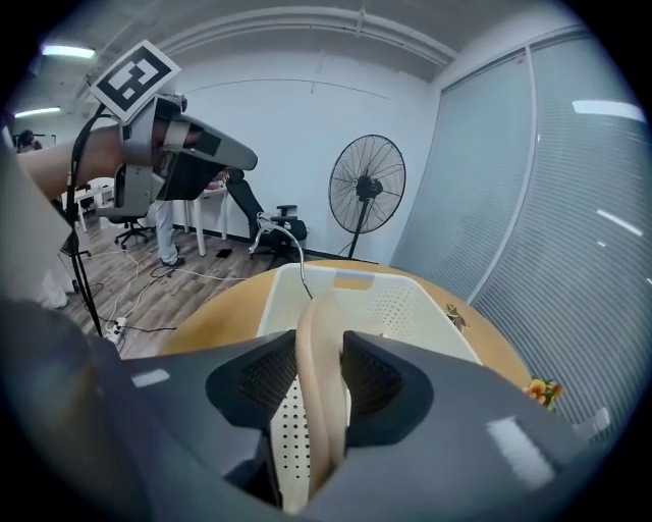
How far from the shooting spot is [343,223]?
127.0 centimetres

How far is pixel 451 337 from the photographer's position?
6.30 inches

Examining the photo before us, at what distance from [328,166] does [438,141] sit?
3.643 feet

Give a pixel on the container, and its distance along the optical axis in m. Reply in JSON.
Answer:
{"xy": [402, 303], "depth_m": 0.269}

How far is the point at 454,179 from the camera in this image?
2.852ft

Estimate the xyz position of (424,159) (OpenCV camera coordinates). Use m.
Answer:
(1.026, -1.024, 1.281)

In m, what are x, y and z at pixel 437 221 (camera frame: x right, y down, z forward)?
(0.891, -0.289, 1.054)

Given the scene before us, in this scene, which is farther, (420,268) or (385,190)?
(420,268)

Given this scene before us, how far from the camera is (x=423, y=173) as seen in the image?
1294mm

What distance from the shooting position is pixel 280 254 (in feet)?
5.593

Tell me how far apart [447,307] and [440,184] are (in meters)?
1.192

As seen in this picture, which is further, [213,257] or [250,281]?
[213,257]

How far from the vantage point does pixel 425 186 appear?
1.235 meters

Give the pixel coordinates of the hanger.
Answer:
(319, 352)

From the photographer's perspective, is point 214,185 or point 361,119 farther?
point 214,185

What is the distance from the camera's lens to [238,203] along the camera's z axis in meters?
1.188

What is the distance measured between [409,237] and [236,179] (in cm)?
176.7

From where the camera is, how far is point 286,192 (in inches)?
64.81

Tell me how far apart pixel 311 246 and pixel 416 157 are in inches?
61.44
